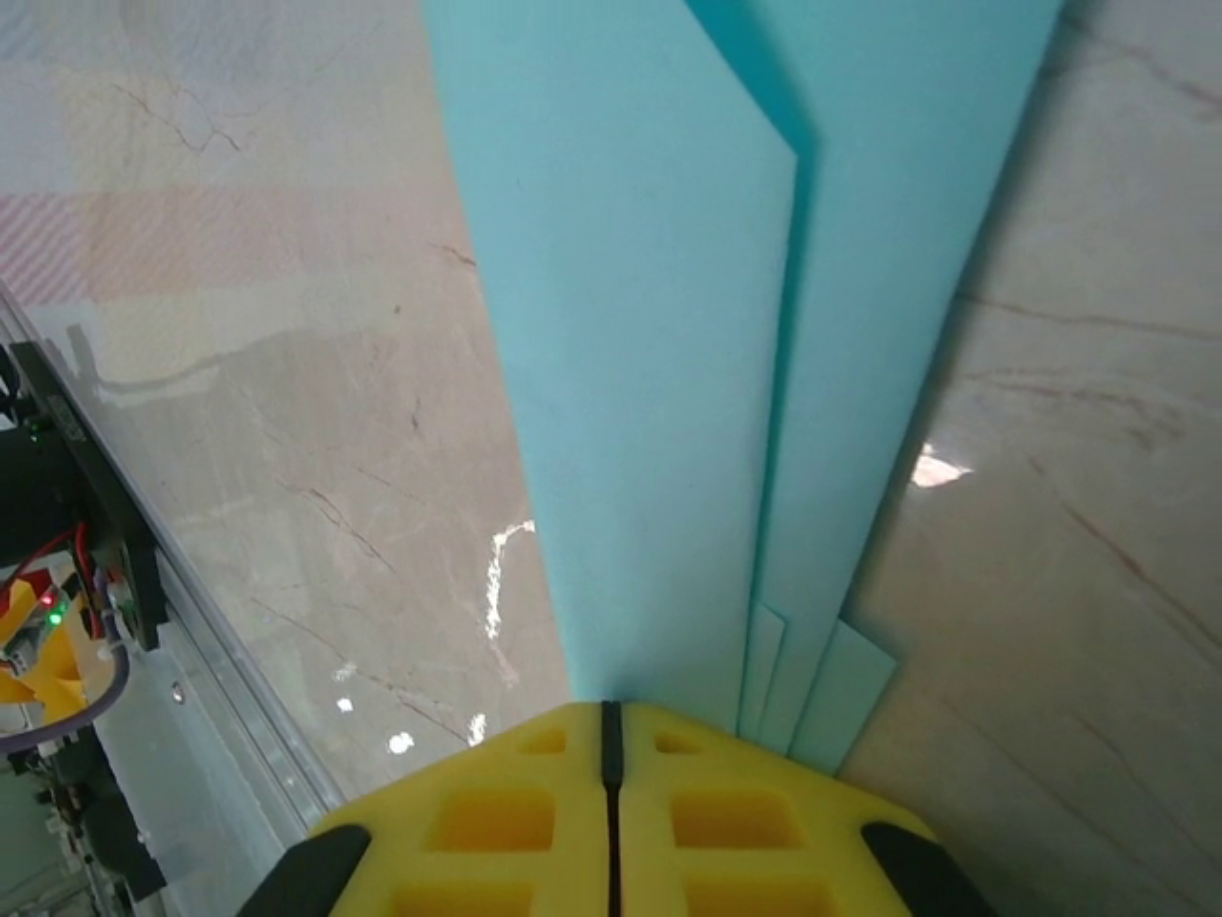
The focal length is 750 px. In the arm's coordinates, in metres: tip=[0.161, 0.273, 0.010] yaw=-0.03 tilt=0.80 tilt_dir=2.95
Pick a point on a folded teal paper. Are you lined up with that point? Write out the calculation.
Folded teal paper: pixel (650, 344)
Spot straight below the gripper: (632, 731)
Offset right in the image ≈ 0.005 m
Offset up in the image ≈ 0.051 m
Image right, in the arm's axes = (cos(yaw), sin(yaw)) = (cos(-0.03), sin(-0.03)) = (1.000, -0.030)
Image up, in the arm's axes = (-sin(yaw), cos(yaw)) = (0.030, 1.000)
Move = offset right × image right + offset up × image up = 0.005 × (1.000, -0.030) + 0.051 × (0.030, 1.000) = (0.007, 0.051) m
New position = tip + move = (0.161, 0.273) + (0.007, 0.051) = (0.168, 0.324) m
Distance to move = √(0.007² + 0.051²) = 0.051 m
Lined up (within 0.02 m)? 0.051 ≥ 0.02, so no
